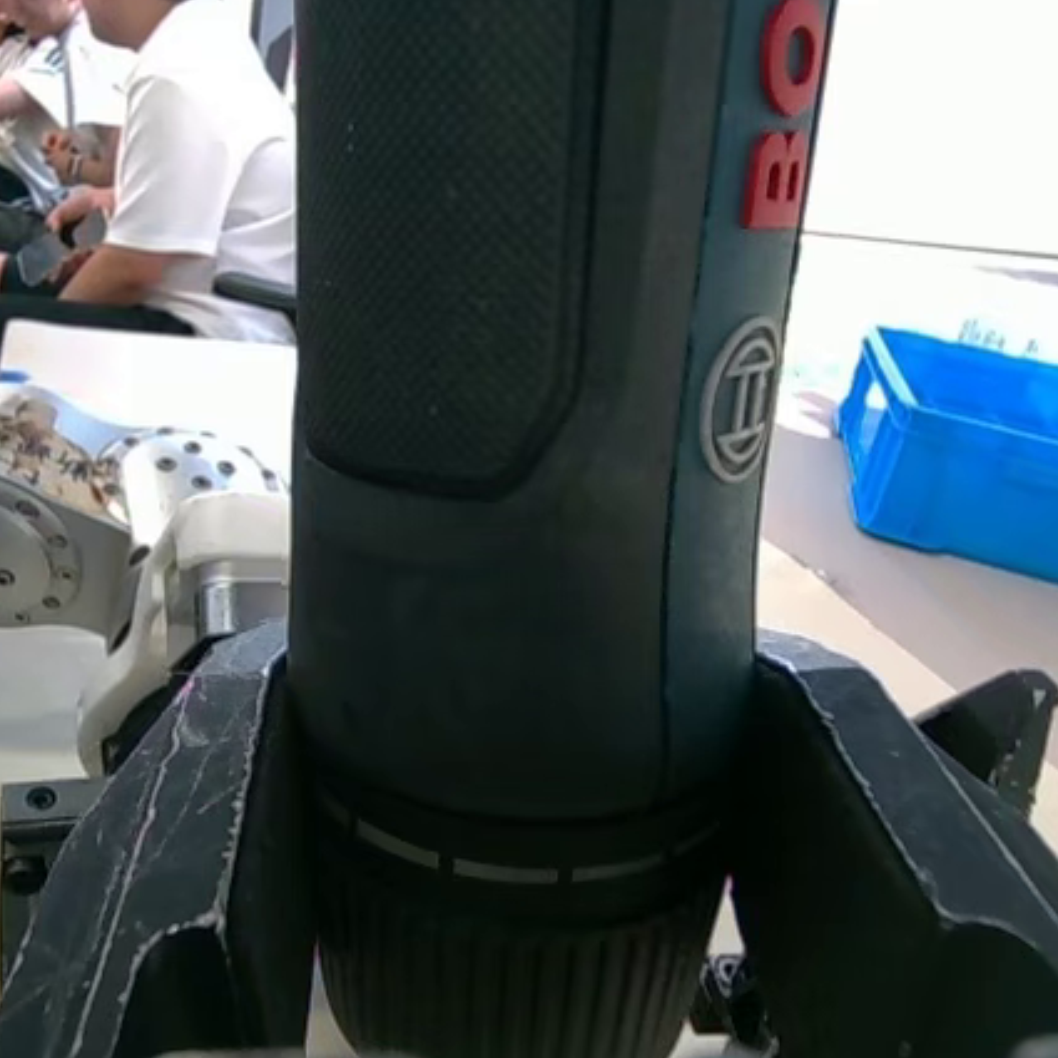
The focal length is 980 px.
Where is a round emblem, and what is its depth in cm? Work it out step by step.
Position in the image: (743, 387)
Opposite edges: (729, 482), (748, 321)
Span in pixels = sqrt((748 - 729)^2 + (482 - 321)^2) = 162 px
Actual span ≈ 1.1 cm
Depth = focal length * actual span / span in pixels = 980 * 1.1 / 162 = 6.7 cm
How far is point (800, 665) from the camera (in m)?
0.076
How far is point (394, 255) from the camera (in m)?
0.061
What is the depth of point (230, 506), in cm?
19.8
